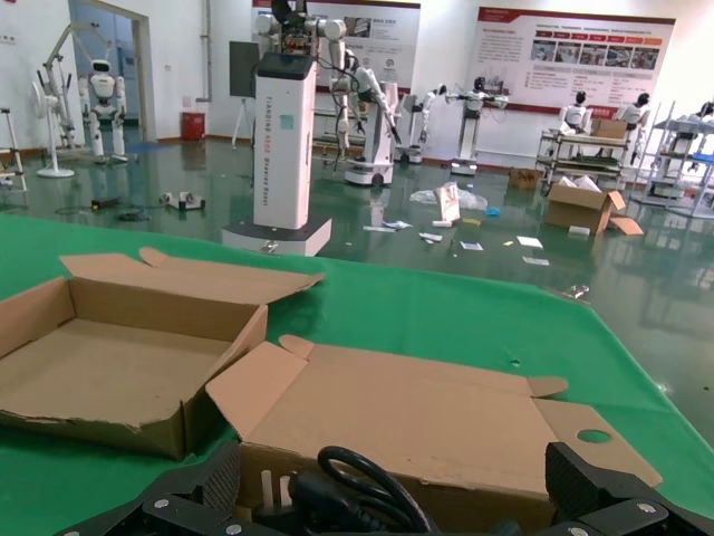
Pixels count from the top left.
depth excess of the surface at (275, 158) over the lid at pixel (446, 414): 211 cm
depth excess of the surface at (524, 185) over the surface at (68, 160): 127 cm
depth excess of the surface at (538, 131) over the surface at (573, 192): 194 cm
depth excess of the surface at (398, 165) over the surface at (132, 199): 297 cm
